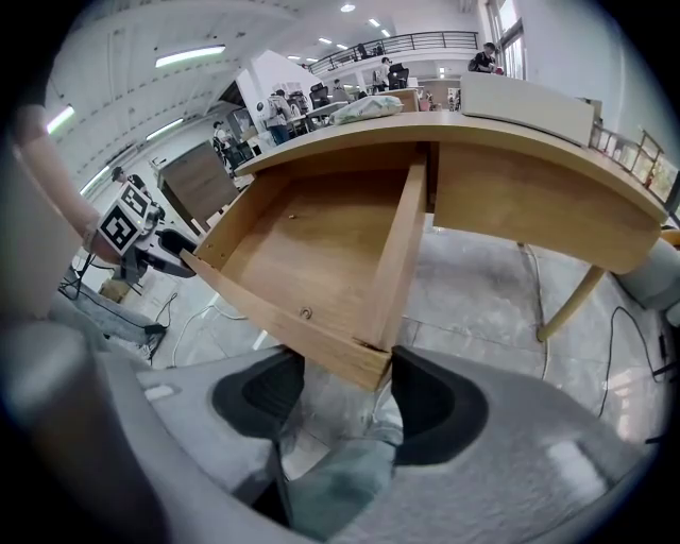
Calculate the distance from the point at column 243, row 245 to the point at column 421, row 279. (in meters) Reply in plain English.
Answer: The Euclidean distance from the point at column 243, row 245 to the point at column 421, row 279 measures 0.519 m.
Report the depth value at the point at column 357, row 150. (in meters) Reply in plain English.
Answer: The point at column 357, row 150 lies at roughly 0.251 m from the camera.
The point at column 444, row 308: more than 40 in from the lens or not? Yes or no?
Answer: no
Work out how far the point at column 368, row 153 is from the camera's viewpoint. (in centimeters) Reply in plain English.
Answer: Looking through the camera, the point at column 368, row 153 is about 24.9 cm away.
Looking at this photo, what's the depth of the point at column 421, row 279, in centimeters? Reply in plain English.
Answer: The point at column 421, row 279 is at a depth of 51.0 cm.
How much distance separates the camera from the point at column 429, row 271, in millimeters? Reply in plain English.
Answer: The depth of the point at column 429, row 271 is 522 mm.
